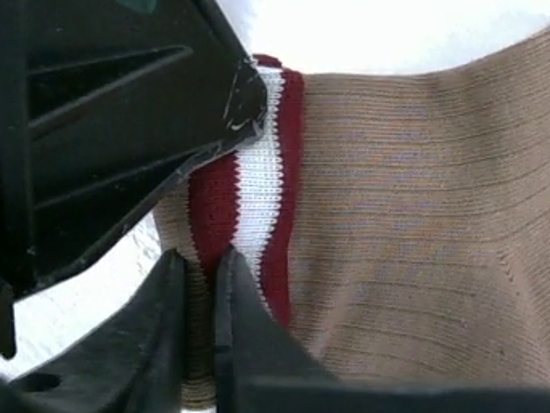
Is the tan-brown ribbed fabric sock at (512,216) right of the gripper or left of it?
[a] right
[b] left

[a] right

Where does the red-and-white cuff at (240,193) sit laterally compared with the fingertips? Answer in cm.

right by 0.8cm

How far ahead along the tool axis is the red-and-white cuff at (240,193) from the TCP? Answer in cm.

0.9cm

